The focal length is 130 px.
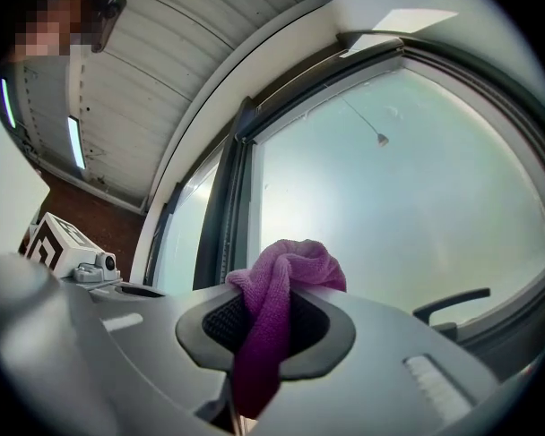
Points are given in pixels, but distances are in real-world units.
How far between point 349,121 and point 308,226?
1.167ft

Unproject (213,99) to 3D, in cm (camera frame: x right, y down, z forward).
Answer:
(-54.0, -108.6, 94.0)

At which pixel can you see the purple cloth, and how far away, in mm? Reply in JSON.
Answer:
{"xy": [290, 265], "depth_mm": 93}

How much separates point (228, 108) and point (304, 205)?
130.8 centimetres

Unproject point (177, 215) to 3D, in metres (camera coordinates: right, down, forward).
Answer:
(-1.174, -0.028, 1.464)

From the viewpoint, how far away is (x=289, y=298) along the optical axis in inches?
3.05

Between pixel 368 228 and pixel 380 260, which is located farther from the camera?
pixel 368 228

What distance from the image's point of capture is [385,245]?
0.207m

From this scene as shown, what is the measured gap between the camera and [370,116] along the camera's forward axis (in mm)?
288

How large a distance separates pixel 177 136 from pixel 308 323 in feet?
6.530

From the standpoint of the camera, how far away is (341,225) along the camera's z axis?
0.275 metres

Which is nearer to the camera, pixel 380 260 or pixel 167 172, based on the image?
pixel 380 260

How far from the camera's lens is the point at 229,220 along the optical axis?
409 millimetres

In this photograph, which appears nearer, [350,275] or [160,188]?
[350,275]

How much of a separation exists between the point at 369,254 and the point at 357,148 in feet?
0.879

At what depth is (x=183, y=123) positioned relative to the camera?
115.4 centimetres

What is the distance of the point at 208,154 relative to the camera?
1.453 meters

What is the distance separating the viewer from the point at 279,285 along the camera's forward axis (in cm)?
7.9
